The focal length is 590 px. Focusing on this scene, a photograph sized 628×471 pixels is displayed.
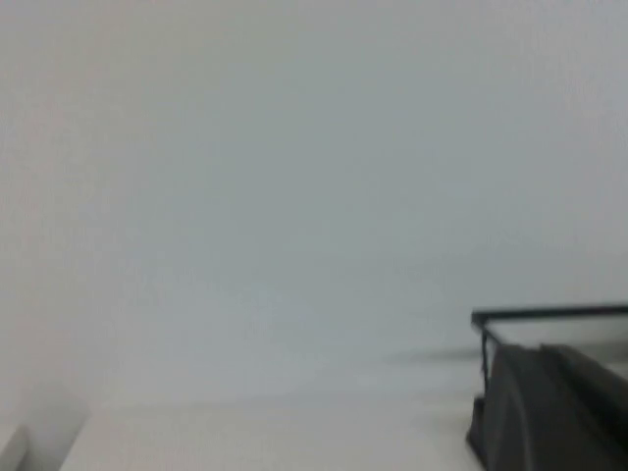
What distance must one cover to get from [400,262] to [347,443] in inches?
7.05

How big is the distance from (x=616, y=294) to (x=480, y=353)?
0.474 ft

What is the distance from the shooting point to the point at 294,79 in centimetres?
52.4

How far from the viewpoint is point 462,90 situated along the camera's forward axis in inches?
21.12

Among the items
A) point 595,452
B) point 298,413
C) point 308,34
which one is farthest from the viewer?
point 298,413

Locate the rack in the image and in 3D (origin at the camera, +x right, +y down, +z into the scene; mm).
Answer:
[549, 314], at (205, 56, 513)

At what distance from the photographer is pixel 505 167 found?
555 millimetres

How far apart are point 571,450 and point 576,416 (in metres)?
0.010

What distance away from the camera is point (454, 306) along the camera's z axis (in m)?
0.590

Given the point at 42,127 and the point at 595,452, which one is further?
the point at 42,127

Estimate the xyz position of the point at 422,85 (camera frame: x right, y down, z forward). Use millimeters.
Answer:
(100, -145, 533)

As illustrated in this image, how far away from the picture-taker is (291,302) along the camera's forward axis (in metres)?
0.580

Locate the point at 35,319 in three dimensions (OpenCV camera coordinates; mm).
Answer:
(-262, 67, 573)

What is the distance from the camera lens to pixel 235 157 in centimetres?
53.7

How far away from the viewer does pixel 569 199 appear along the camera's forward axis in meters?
0.567

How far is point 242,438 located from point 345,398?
112mm

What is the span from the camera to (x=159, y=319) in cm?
57.9

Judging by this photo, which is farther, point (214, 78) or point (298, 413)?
point (298, 413)
